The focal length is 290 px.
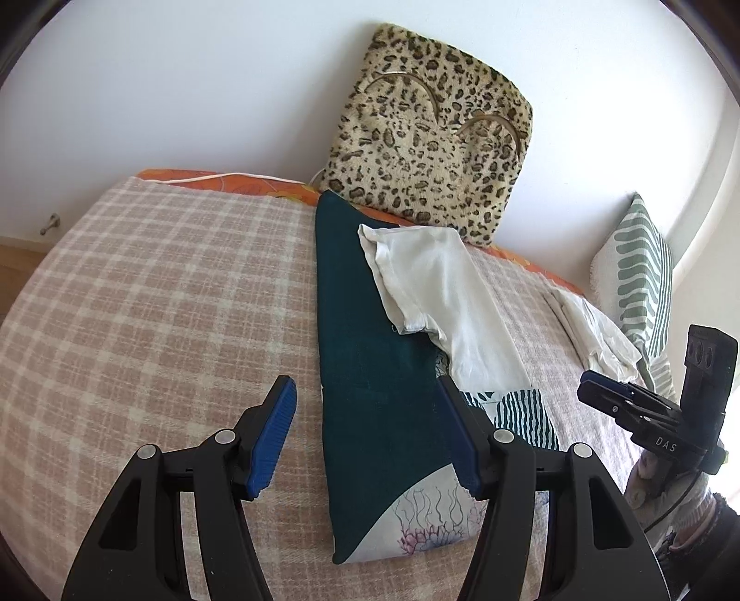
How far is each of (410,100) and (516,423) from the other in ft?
1.636

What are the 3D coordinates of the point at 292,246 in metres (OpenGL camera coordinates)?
(-0.084, 0.069, -0.315)

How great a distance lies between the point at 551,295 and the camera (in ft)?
1.574

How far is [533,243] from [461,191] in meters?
0.354

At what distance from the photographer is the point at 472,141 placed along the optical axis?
434 millimetres

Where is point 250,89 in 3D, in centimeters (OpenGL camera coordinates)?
(-20.7, 39.1, -36.9)

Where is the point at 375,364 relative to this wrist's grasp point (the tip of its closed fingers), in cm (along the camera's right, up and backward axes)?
(0.9, -1.4, -10.1)

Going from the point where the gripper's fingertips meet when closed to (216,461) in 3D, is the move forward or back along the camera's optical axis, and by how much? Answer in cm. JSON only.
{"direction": "back", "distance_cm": 7.0}

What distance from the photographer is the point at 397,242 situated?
38.2 cm

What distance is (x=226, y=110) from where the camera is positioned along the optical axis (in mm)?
387

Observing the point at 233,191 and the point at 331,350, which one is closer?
the point at 331,350

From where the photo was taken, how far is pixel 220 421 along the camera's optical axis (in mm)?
161

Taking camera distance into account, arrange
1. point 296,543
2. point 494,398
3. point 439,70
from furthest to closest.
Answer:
point 439,70
point 494,398
point 296,543

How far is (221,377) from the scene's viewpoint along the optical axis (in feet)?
0.600

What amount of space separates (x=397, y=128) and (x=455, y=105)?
4.90 inches

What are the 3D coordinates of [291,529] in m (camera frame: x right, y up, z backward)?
(-0.044, -0.134, -0.128)

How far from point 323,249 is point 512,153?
16.62 inches

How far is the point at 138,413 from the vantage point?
0.449 feet

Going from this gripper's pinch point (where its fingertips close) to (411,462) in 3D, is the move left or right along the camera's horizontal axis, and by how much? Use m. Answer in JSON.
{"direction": "right", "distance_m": 0.034}

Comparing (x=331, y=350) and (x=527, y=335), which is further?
(x=527, y=335)

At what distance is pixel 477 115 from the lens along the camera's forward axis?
16.00 inches

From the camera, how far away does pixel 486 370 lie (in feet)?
0.906

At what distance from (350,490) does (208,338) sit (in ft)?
0.506

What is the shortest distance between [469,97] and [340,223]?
34.7cm

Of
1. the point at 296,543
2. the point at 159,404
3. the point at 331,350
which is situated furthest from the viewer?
the point at 331,350

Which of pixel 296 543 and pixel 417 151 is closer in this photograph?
pixel 296 543

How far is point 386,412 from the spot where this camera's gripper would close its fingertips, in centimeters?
8.7
